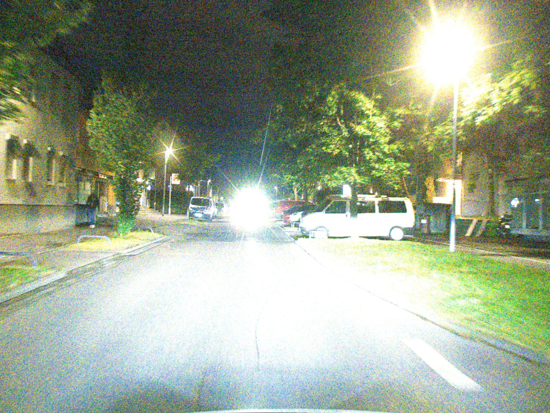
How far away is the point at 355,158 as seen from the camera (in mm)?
22719

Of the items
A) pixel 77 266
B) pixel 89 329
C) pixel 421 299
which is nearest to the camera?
pixel 89 329

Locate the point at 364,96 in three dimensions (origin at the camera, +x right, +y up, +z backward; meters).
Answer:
(3.20, 3.76, -19.99)

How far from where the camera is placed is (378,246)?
19.6 m

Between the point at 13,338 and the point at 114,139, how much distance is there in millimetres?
14514

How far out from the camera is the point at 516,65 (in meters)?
15.9

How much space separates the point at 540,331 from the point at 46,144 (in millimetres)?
21155

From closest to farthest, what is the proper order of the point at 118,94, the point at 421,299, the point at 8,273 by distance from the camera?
1. the point at 421,299
2. the point at 8,273
3. the point at 118,94

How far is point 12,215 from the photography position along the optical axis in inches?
776

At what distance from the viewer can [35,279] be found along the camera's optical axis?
401 inches

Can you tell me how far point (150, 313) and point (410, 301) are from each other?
12.8 ft

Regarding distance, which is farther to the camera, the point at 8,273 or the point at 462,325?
the point at 8,273

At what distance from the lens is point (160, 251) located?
1765cm

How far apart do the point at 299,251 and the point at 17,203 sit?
10514 mm

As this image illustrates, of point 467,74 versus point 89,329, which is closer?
point 89,329

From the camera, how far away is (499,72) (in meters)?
17.9

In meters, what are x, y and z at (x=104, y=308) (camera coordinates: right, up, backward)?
(-2.49, -1.41, -8.08)

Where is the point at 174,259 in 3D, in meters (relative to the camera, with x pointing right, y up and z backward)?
(-2.78, -1.38, -15.25)

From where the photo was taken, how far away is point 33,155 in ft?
71.1

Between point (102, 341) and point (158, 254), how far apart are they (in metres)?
10.8

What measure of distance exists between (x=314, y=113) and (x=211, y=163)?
1759 centimetres

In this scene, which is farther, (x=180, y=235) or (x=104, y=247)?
(x=180, y=235)

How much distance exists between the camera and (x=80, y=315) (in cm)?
752
